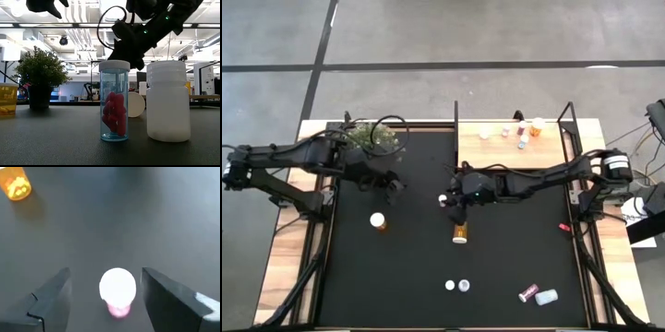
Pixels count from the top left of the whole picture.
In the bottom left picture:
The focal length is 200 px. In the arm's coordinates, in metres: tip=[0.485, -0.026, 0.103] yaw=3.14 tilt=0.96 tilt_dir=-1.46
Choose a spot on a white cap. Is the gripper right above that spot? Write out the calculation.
White cap: at (116, 290)
Where the gripper would land: (116, 302)
Offset right in the picture ≈ 0.000 m
Offset up in the picture ≈ 0.008 m
Picture right, in the arm's axes = (cos(yaw), sin(yaw)) = (cos(3.14), sin(3.14)) = (-1.000, 0.002)
Picture up, in the arm's axes = (-sin(yaw), cos(yaw)) = (-0.002, -1.000)
Move = offset right · picture right + offset up · picture up = 0.000 · (-1.000, 0.002) + 0.008 · (-0.002, -1.000) = (0.000, -0.008) m
New position = tip + move = (0.485, -0.026) + (0.000, -0.008) = (0.485, -0.034) m
Length of the move = √(0.000² + (-0.008)²) = 0.008 m
Lined up (within 0.02 m)? 0.008 < 0.02, so yes
